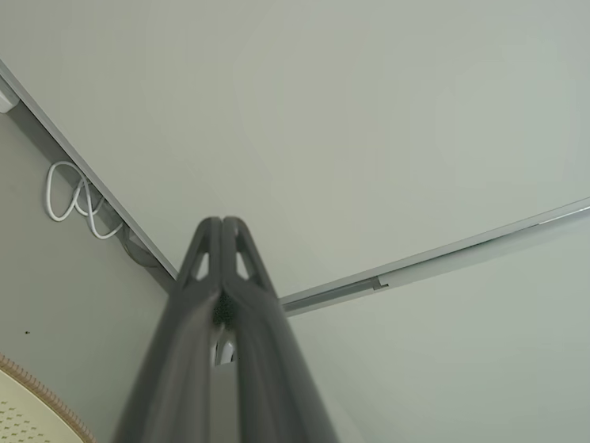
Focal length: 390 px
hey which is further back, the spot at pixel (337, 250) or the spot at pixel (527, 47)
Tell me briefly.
Probably the spot at pixel (337, 250).
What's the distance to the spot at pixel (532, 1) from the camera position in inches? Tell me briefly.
It's 24.1 in away.
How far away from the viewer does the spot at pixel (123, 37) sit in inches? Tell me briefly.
Close to 22.8 in.
